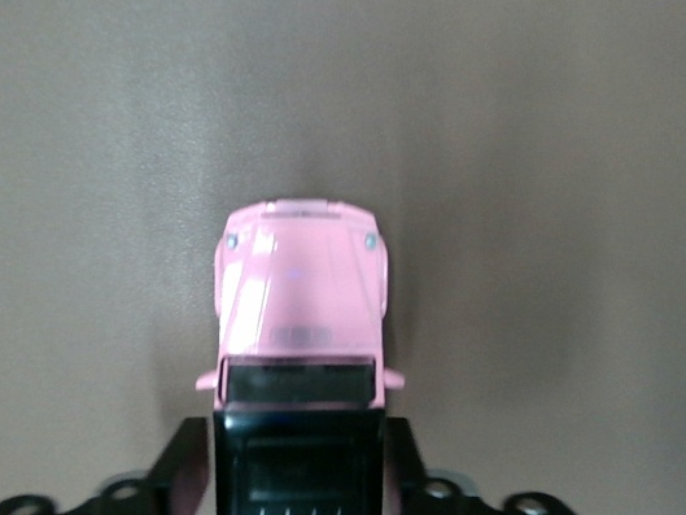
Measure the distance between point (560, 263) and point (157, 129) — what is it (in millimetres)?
142

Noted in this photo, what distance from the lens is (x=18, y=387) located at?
164mm

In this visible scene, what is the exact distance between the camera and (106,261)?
6.38 inches

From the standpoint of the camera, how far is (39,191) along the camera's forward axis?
0.158 metres

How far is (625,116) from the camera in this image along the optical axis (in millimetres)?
170

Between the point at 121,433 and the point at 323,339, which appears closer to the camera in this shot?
the point at 323,339

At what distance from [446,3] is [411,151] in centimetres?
4.9

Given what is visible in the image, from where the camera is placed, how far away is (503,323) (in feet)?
0.575

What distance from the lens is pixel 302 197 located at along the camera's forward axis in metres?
0.165

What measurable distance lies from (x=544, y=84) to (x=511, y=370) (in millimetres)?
97

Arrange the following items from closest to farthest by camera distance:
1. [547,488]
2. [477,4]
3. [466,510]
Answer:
1. [466,510]
2. [477,4]
3. [547,488]

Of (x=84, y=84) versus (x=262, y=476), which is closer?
(x=262, y=476)

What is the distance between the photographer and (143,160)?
15.9 cm

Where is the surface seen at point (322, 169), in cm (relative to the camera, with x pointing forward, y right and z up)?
(16.4, -0.7, 2.9)

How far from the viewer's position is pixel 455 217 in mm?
170

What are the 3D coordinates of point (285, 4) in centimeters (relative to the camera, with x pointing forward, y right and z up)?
(15.7, -1.8, 8.0)

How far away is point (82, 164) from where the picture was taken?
0.158 meters

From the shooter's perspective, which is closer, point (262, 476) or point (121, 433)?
point (262, 476)

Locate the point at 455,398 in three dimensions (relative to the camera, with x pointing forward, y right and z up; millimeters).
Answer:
(177, 39, -49)

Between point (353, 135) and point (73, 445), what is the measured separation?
141 millimetres

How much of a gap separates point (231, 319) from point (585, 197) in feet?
0.407

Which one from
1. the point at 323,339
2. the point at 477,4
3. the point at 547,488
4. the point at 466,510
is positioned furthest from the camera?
the point at 547,488

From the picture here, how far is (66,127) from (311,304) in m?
0.097
